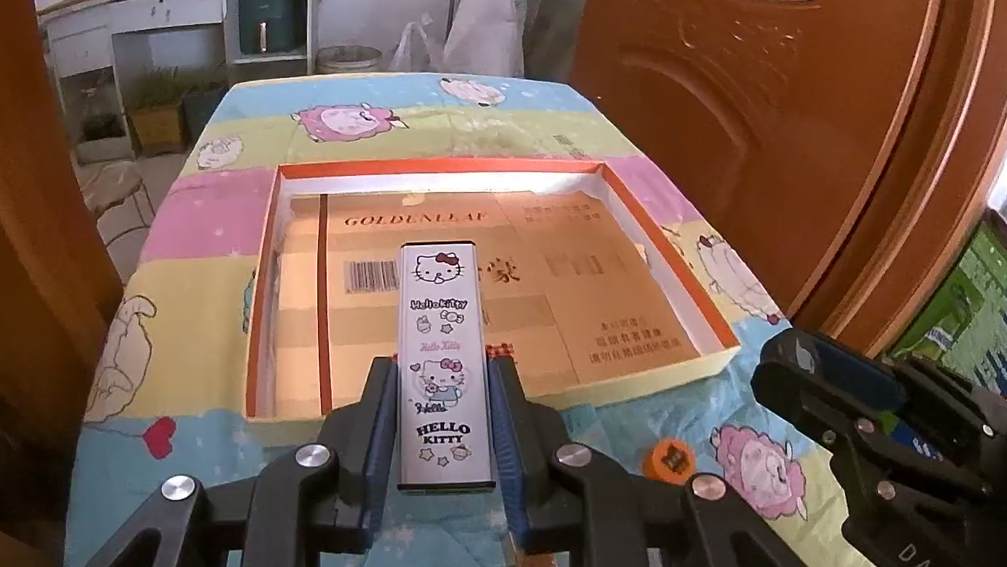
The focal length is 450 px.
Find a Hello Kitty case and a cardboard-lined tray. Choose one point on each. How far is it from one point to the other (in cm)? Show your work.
Hello Kitty case: pixel (445, 365), depth ≈ 11.8 cm
Cardboard-lined tray: pixel (603, 171), depth ≈ 40.8 cm
Difference in the image plane ≈ 18.7 cm
Depth difference = 40.8 − 11.8 = 29.0 cm
Total distance = √(difference in the image plane² + depth difference²) = √(18.7² + 29.0²) = 34.5 cm
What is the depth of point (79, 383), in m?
0.202
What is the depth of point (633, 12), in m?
0.819
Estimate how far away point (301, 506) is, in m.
0.066
